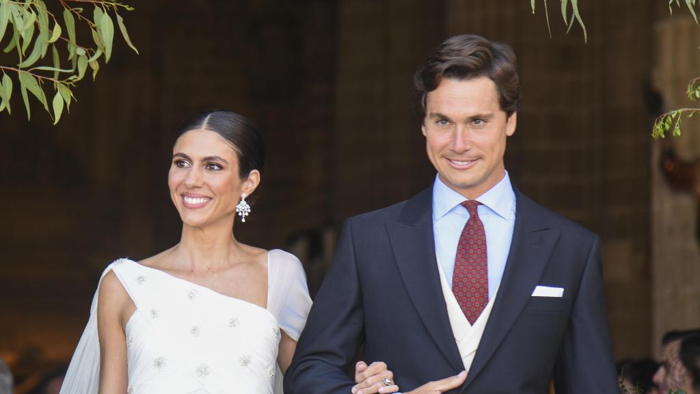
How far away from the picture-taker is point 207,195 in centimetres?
744

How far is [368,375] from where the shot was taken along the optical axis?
6.34 meters

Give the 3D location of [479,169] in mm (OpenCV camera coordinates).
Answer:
(357, -74, 6629)

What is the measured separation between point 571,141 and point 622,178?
0.79 metres

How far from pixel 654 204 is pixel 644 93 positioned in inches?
142

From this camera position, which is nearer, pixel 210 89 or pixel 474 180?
pixel 474 180

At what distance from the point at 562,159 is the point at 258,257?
14.1m

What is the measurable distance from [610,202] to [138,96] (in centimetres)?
976

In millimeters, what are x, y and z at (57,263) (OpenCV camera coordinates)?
(-3662, 827, 30125)

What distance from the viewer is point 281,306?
7.61 m

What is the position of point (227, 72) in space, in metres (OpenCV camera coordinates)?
(-1.62, -1.65, 31.81)

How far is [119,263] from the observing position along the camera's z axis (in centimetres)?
761

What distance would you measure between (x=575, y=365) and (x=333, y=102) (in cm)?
2405

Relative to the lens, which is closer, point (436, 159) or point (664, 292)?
point (436, 159)

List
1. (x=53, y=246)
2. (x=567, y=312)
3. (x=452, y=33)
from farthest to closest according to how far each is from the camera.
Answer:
(x=53, y=246) > (x=452, y=33) > (x=567, y=312)

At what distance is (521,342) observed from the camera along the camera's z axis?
6418mm

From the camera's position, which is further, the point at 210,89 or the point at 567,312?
the point at 210,89

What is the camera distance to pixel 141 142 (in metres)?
30.4

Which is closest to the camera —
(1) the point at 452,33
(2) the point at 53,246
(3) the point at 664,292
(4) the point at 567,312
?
(4) the point at 567,312

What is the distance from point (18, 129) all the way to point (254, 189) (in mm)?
22842

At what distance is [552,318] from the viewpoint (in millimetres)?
6469

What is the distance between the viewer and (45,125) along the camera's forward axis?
1203 inches

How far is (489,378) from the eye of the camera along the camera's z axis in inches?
249
